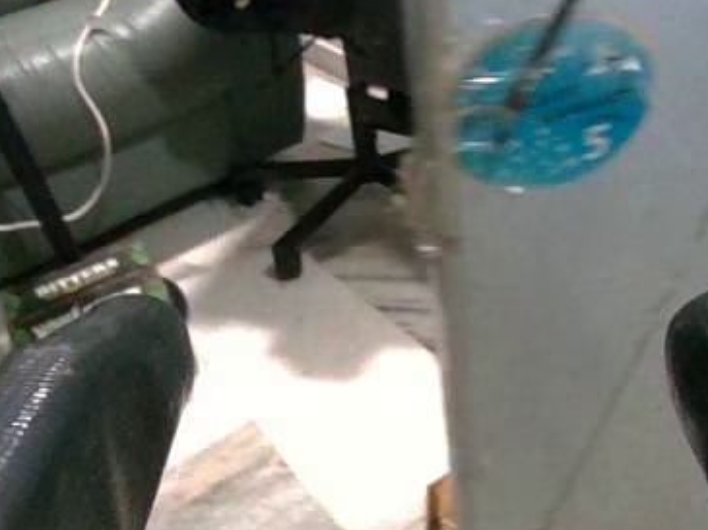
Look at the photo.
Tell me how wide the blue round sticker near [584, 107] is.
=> 7.5 cm
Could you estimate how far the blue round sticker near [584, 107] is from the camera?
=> 30.1 cm
